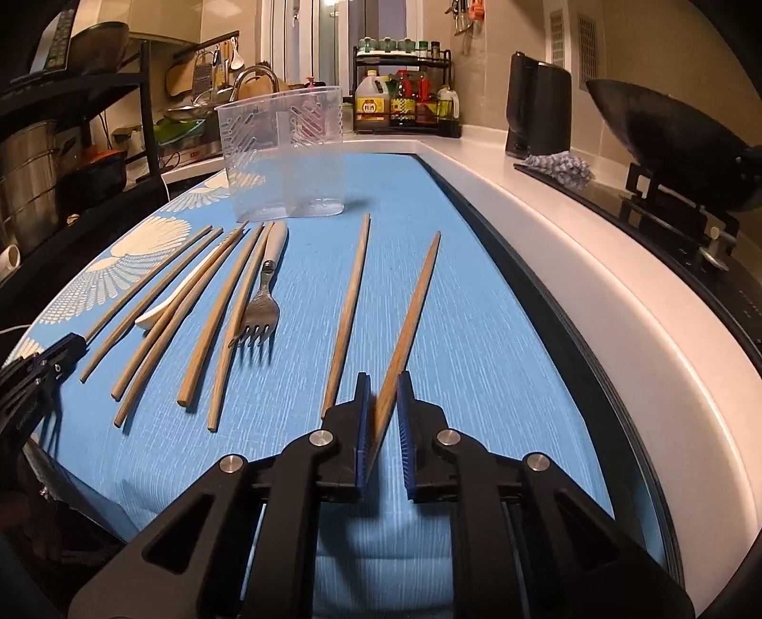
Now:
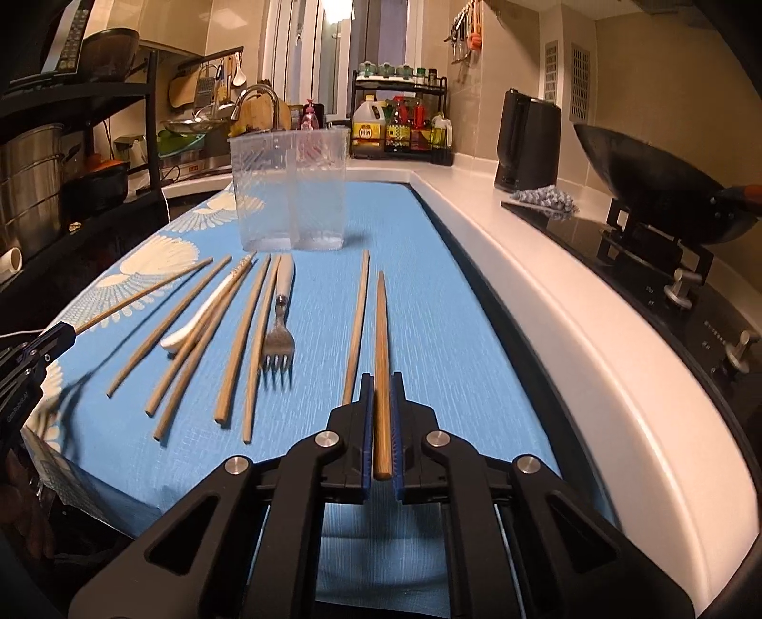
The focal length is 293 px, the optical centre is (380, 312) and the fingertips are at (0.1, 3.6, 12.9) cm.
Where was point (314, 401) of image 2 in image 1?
[296, 379]
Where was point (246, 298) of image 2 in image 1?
[231, 267]
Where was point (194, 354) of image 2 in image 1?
[167, 330]
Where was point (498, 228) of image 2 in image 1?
[513, 185]
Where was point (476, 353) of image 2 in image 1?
[496, 319]
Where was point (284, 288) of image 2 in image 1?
[273, 254]
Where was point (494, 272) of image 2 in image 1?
[513, 228]
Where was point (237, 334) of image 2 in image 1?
[216, 304]
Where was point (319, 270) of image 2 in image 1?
[315, 235]
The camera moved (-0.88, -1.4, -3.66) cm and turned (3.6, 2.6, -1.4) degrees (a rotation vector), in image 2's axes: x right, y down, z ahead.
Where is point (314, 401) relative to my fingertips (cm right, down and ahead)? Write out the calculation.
Match in image 1: (296, 379)
Lens distortion: small
Without the rotation = (296, 379) rotated by (-3.6, -2.6, 1.4) degrees = (278, 397)
Parallax in x = 278 − 314 = -36 px
Pixels from centre = 278 − 380 = -102 px
Depth = (focal length × move right − pixels from centre × move ahead) ÷ parallax = (293 × (-0.88) − (-102) × (-3.66)) ÷ (-36) = (-257.84 − 373.32) ÷ (-36) = -631.16 ÷ (-36) = 17.5 cm
Right of the camera ≈ -4.1 cm
Down from the camera ≈ 5.6 cm
From the fingertips = (right, down, depth) − fingertips = (-4.1, 5.6, 17.5) − (0.1, 3.6, 12.9) = (-4.2, 2.0, 4.6) cm
Between the fingers? no
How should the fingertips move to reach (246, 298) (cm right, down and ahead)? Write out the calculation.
Match in image 1: (231, 267)
Lens distortion: too large to triangulate
Estimated depth ≈ 26.1 cm
Right of the camera ≈ -12.8 cm
Down from the camera ≈ -1.3 cm
From the fingertips = (right, down, depth) − fingertips = (-12.8, -1.3, 26.1) − (0.1, 3.6, 12.9) = (-12.9, -4.9, 13.2) cm
Between the fingers? no
